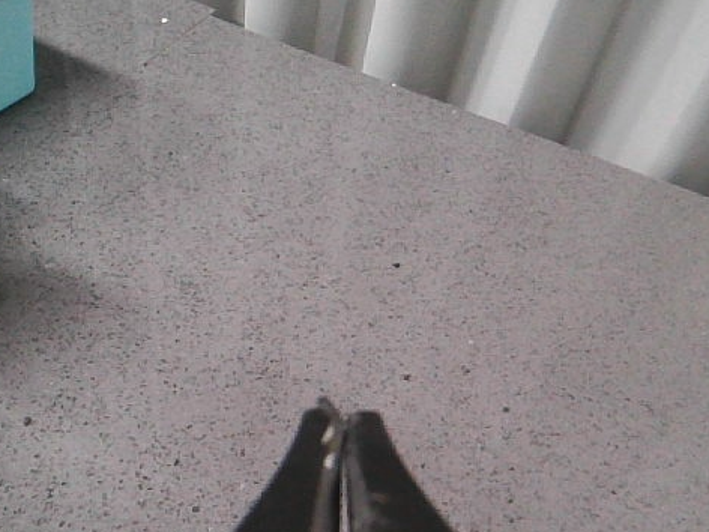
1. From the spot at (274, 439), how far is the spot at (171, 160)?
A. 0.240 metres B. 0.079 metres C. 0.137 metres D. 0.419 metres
A.
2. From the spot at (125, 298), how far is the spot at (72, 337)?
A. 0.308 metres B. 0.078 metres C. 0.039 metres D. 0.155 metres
C.
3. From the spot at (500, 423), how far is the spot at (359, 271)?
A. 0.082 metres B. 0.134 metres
B.
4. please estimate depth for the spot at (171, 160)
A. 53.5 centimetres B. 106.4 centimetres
A.
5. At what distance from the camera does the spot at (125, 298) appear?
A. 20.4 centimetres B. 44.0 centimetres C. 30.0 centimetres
B.
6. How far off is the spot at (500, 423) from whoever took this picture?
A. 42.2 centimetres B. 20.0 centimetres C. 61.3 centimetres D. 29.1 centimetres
A.
